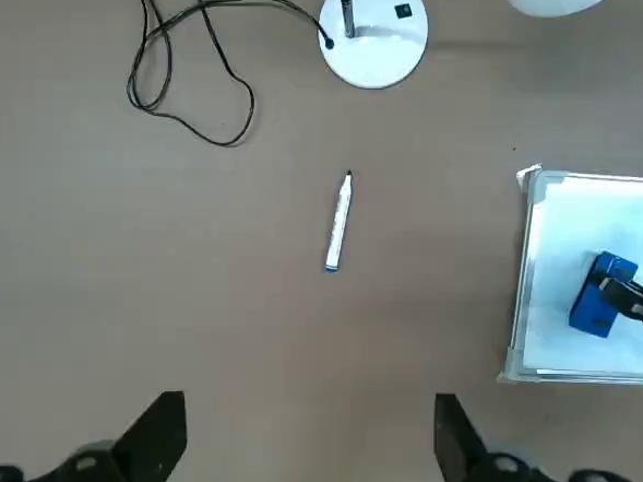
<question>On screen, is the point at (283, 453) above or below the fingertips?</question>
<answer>In the picture, the point at (283, 453) is below the fingertips.</answer>
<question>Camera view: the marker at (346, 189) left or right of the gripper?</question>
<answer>Easy: right.</answer>
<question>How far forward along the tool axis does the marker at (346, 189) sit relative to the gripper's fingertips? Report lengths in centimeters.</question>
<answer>Around 42.2 centimeters forward.</answer>
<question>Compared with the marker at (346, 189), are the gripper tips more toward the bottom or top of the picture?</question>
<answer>The gripper tips are closer to the bottom edge than the marker at (346, 189).</answer>
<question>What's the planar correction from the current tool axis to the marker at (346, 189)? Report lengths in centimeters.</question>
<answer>Move 1.7 centimeters right and 9.4 centimeters up.</answer>
